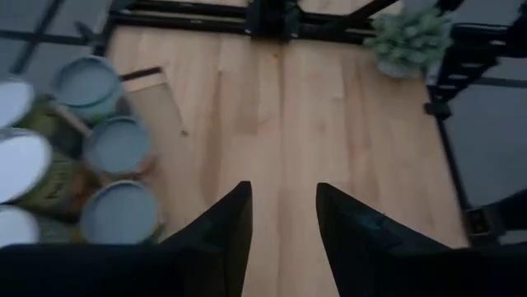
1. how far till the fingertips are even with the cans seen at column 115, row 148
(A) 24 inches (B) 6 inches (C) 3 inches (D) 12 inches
B
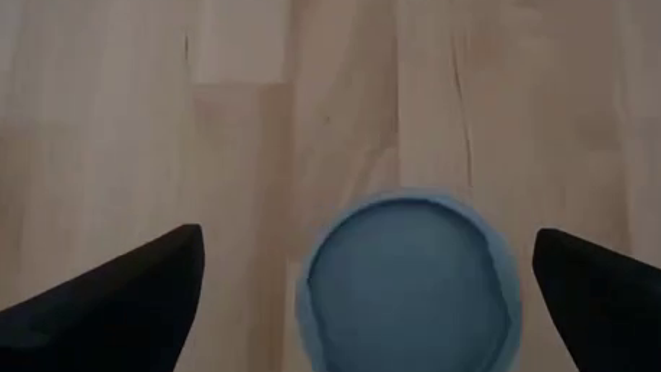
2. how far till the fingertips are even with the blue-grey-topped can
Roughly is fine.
1 inch.
